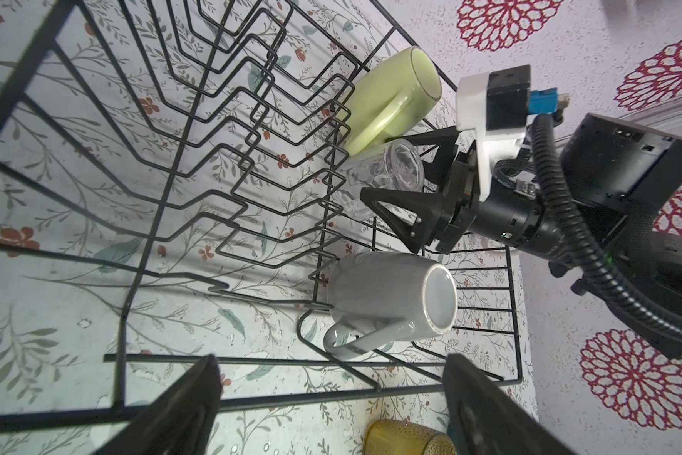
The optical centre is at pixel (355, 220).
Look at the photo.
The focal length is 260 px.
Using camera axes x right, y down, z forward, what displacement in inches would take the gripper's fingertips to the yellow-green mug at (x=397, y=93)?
2.3, -6.8, 6.5
